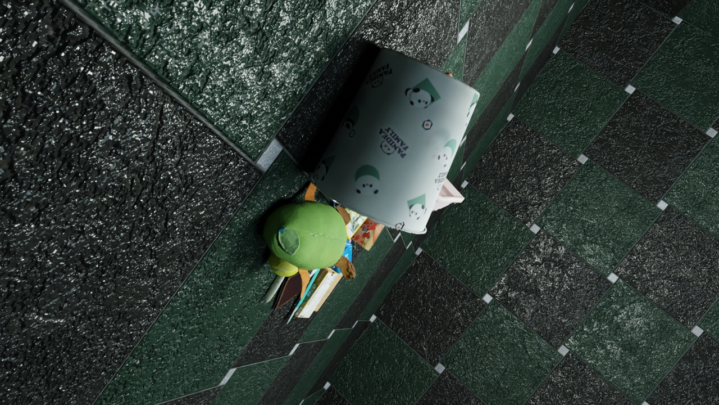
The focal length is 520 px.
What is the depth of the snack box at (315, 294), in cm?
142.1
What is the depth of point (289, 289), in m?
1.206
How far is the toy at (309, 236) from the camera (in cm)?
93.9
